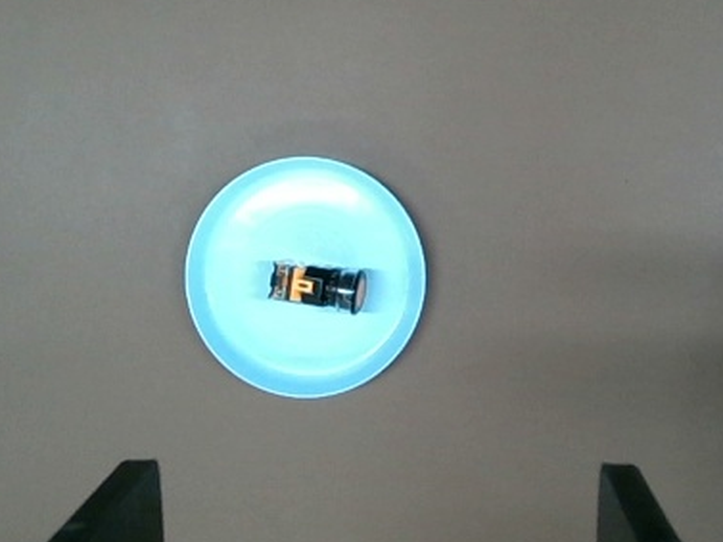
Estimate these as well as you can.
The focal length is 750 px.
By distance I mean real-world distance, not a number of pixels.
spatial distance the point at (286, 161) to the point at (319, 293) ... 106 mm
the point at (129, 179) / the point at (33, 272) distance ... 110 mm
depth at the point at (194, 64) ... 595 mm
